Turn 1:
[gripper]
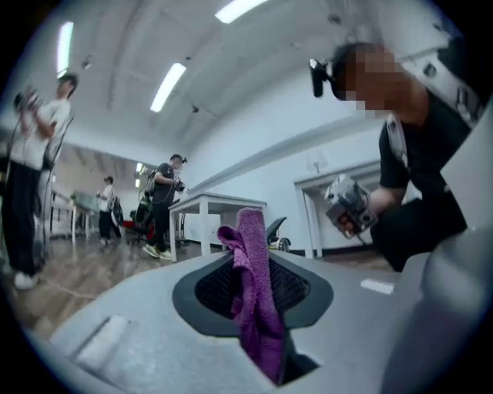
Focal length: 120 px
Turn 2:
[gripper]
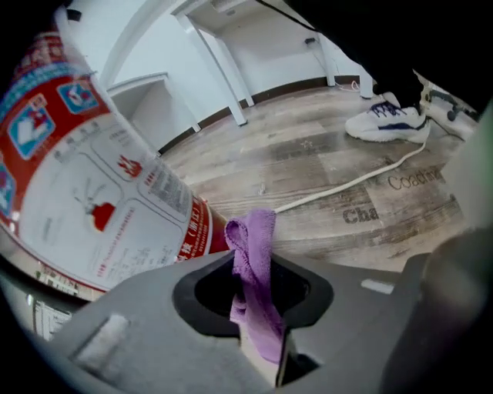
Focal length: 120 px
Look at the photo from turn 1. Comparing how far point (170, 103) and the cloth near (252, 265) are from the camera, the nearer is the cloth near (252, 265).
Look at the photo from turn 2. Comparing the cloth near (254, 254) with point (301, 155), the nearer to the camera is the cloth near (254, 254).
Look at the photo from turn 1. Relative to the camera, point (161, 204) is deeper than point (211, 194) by 2 feet.
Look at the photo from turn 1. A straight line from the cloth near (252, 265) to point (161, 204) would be 6 feet long.
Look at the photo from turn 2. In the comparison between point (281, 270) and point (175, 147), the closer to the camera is point (281, 270).
